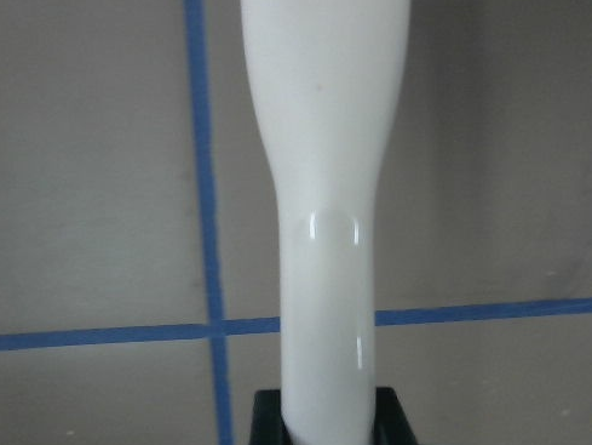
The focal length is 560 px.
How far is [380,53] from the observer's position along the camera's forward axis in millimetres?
123

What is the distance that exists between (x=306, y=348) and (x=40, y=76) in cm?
22.8

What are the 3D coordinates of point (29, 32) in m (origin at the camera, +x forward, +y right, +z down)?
(0.276, -0.133, -0.095)

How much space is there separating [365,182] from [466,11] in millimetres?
195

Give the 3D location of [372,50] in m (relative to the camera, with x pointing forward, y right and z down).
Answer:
(0.122, 0.016, -0.037)

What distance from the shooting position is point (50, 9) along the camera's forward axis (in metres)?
0.27

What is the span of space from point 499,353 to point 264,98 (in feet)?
0.89

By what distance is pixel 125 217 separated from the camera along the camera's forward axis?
1.003ft

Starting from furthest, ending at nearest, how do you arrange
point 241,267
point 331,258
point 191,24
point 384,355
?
point 384,355 > point 241,267 > point 191,24 > point 331,258

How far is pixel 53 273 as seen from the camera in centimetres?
31.4

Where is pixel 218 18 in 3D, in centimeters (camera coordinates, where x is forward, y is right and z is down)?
(27.7, -3.8, -10.1)

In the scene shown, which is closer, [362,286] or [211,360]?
[362,286]

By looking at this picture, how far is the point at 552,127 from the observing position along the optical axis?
11.83 inches

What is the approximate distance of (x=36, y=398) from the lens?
0.34 meters

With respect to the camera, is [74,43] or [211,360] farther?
[211,360]

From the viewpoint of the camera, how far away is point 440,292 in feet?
1.07

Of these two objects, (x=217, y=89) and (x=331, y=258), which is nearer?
(x=331, y=258)

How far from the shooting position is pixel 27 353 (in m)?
0.33

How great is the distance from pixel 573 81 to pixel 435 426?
0.22 metres

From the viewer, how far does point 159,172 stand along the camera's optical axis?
0.30m

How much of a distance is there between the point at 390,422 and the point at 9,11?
262mm

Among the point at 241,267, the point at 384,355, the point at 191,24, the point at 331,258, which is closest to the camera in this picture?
the point at 331,258

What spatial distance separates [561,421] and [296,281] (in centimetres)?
30.2
